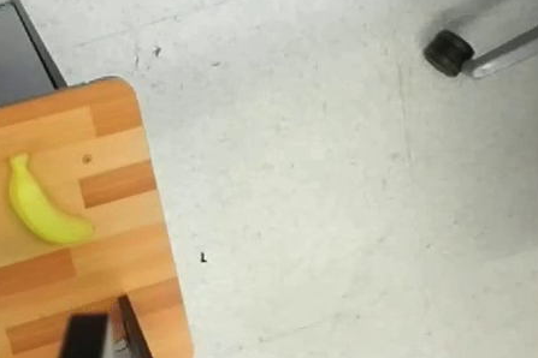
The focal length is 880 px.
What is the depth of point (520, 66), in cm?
142.9
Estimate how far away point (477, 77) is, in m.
1.36
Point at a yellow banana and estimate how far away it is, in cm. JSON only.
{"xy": [65, 230], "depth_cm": 72.8}
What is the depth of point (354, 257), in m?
1.50
